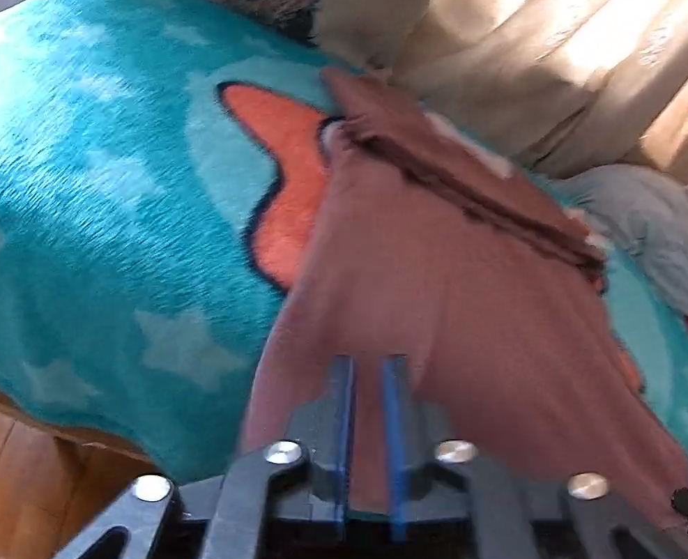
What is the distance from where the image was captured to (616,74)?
56.2 centimetres

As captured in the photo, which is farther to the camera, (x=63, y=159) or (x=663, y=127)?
(x=663, y=127)

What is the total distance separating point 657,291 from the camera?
2.078 feet

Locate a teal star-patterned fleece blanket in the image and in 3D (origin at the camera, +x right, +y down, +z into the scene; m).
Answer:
(59,205), at (-0.158, -0.038, 0.197)

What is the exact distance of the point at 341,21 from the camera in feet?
1.618

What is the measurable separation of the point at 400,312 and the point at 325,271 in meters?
0.053

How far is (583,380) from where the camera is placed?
1.032ft

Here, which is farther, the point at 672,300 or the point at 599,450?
the point at 672,300

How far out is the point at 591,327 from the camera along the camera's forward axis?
388 mm

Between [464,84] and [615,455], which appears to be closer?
[615,455]

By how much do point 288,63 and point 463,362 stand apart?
1.312ft

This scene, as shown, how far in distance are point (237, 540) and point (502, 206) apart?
428mm

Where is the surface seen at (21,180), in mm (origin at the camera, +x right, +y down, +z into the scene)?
(-186, -53, 190)

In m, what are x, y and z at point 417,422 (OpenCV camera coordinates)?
(0.016, 0.032, 0.091)

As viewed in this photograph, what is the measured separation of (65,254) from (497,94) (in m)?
0.638

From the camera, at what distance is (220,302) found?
0.220m

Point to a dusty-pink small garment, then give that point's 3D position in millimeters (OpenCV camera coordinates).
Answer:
[442, 289], at (70, 7, 297)

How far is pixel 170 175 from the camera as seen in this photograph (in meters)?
0.253

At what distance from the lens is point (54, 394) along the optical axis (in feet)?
0.768
